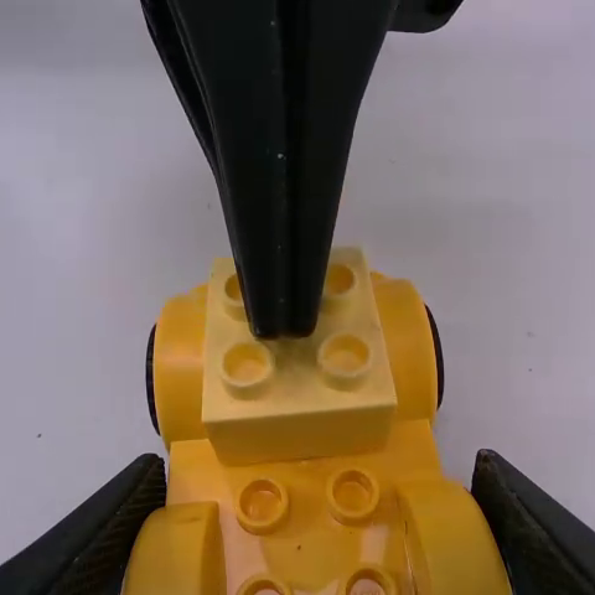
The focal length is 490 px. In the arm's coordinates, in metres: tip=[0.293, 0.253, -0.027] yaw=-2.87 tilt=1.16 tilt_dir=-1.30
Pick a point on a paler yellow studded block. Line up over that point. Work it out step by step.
Paler yellow studded block: at (309, 397)
Where the gripper would land: (318, 481)
Offset right in the image ≈ -0.001 m
Offset up in the image ≈ 0.002 m
Image right, in the arm's axes = (cos(yaw), sin(yaw)) = (cos(-2.87), sin(-2.87)) = (-0.963, -0.268)
Image up, in the arm's axes = (-sin(yaw), cos(yaw)) = (0.268, -0.963)
Move = offset right · image right + offset up · image up = -0.001 · (-0.963, -0.268) + 0.002 · (0.268, -0.963) = (0.001, -0.002) m
Goal = tip + move = (0.293, 0.253) + (0.001, -0.002) = (0.294, 0.251) m
Distance to move = √(0.001² + (-0.002)²) = 0.002 m
Lined up to begin with (within 0.02 m)? 0.002 < 0.02, so yes
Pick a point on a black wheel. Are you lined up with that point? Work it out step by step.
Black wheel: at (433, 325)
Where the gripper would land: (318, 481)
Offset right in the image ≈ 0.024 m
Offset up in the image ≈ 0.027 m
Image right, in the arm's axes = (cos(yaw), sin(yaw)) = (cos(-2.87), sin(-2.87)) = (-0.963, -0.268)
Image up, in the arm's axes = (-sin(yaw), cos(yaw)) = (0.268, -0.963)
Move = offset right · image right + offset up · image up = 0.024 · (-0.963, -0.268) + 0.027 · (0.268, -0.963) = (-0.016, -0.032) m
Goal = tip + move = (0.293, 0.253) + (-0.016, -0.032) = (0.277, 0.221) m
Distance to move = √((-0.016)² + (-0.032)²) = 0.036 m
Lined up (within 0.02 m)? 0.036 ≥ 0.02, so no
